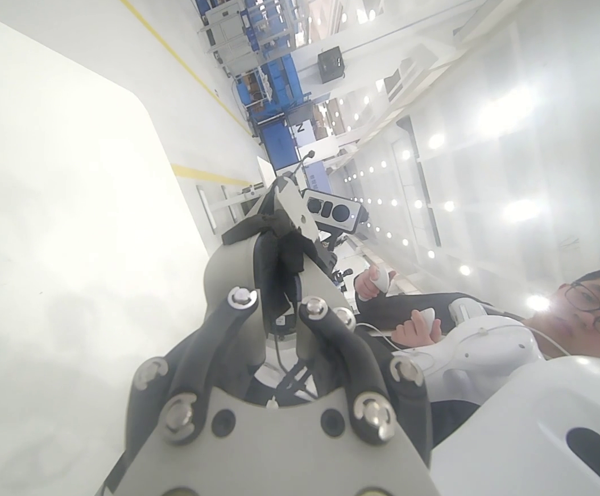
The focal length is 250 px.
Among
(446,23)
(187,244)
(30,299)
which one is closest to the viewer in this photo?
(30,299)

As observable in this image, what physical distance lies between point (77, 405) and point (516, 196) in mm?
5394

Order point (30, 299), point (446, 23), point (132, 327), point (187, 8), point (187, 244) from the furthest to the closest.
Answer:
point (446, 23), point (187, 8), point (187, 244), point (132, 327), point (30, 299)

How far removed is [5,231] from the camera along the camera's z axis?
0.871 ft

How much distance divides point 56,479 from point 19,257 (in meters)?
0.238

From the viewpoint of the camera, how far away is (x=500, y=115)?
13.216 feet

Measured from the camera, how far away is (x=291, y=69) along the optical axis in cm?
468.7

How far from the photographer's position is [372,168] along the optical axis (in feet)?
21.939

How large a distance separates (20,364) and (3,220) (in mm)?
160

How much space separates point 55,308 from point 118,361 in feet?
0.380

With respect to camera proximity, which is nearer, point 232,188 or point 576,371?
point 576,371

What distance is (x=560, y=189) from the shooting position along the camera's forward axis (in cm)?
362.3

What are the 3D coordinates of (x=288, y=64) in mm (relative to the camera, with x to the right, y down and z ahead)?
(-236, -3432, 4657)

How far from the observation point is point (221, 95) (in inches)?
162.55

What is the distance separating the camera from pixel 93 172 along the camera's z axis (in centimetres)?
41.1

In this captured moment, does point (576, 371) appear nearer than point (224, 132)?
Yes

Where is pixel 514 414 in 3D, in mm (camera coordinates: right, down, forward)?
(212, 166, 272)

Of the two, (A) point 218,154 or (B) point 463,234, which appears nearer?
(A) point 218,154

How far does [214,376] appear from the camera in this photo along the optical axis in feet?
0.238

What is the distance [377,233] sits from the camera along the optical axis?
7003 millimetres

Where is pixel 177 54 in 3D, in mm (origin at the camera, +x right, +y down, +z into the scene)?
(-1421, -2223, 2781)

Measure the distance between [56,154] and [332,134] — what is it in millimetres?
6873

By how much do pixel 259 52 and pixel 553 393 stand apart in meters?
5.758
